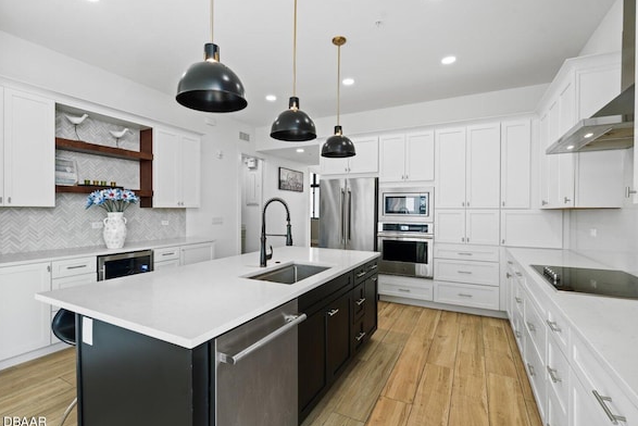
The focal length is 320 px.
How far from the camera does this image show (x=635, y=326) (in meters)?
1.29

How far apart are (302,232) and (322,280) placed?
6.09 m

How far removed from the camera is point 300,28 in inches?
105

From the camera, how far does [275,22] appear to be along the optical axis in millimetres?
2566

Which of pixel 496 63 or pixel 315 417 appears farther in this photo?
pixel 496 63

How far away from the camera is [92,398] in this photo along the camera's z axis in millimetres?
1456

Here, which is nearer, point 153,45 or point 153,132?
point 153,45

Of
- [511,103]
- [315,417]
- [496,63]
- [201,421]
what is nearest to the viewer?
[201,421]

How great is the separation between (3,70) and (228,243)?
3.43 meters

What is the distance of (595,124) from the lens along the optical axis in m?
1.79

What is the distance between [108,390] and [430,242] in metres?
3.89

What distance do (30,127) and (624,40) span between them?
4597mm

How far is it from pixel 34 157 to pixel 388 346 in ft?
12.4

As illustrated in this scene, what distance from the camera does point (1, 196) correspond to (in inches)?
102

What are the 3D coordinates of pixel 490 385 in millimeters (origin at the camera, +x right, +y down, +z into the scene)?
(1319, 1328, 2501)

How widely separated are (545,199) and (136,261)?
440 centimetres

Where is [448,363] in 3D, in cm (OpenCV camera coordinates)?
(114, 133, 285)

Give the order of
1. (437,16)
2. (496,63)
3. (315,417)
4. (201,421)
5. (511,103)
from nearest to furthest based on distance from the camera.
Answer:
1. (201,421)
2. (315,417)
3. (437,16)
4. (496,63)
5. (511,103)

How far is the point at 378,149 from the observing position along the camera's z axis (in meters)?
4.72

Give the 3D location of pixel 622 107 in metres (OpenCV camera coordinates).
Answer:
(1.66, -0.58, 1.79)

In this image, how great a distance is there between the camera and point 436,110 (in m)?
4.45

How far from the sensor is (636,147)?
1.37m
